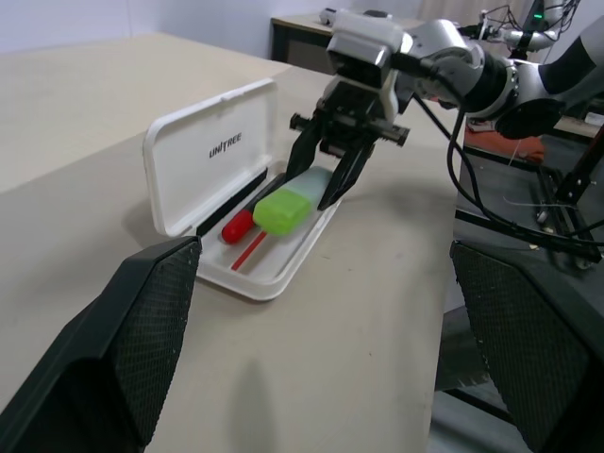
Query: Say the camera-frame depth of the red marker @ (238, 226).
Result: I'd estimate 312 mm.
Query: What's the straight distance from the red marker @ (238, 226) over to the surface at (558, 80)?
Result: That's roughly 339 mm.
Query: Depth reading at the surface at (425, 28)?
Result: About 325 mm.
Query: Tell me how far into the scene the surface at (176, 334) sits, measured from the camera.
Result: The surface at (176, 334) sits about 86 mm away.
